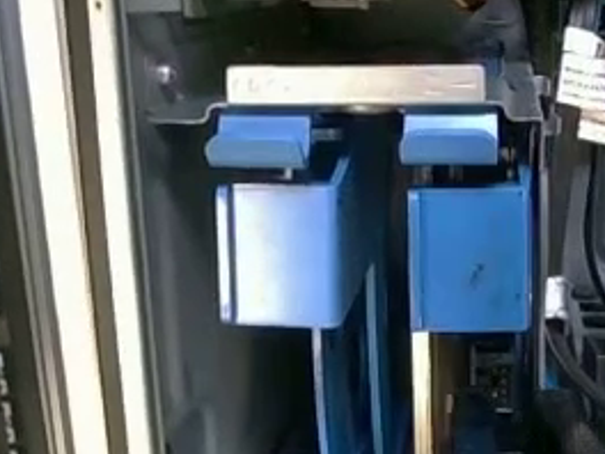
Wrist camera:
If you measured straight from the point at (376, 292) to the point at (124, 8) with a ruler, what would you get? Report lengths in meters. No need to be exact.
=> Around 0.09 meters.
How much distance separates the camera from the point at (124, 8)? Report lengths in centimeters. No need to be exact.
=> 15 centimeters.
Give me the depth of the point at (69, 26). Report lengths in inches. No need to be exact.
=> I'd estimate 6 inches.
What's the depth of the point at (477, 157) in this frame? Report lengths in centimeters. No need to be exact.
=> It's 15 centimeters away.
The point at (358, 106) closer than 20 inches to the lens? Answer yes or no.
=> yes
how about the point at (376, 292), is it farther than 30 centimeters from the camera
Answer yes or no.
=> no
